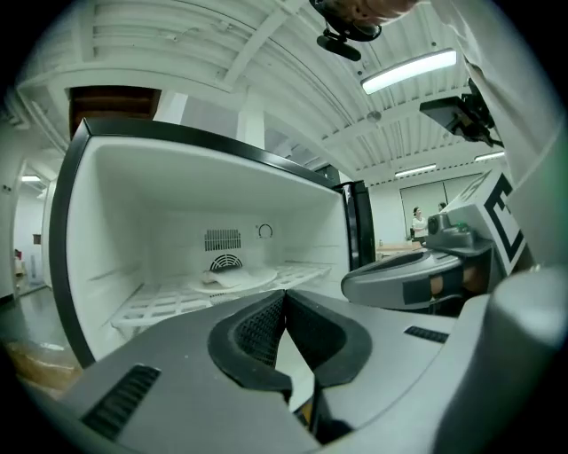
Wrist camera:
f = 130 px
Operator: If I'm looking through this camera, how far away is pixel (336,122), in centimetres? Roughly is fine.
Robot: about 273 centimetres
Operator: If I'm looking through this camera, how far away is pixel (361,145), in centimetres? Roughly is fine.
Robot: about 359 centimetres
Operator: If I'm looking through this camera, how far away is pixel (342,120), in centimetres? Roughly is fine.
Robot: about 262 centimetres
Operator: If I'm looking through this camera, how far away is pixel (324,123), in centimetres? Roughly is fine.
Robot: about 277 centimetres
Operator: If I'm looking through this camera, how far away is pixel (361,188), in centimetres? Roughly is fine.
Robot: about 36 centimetres
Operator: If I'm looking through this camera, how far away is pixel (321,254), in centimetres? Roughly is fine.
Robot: about 42 centimetres
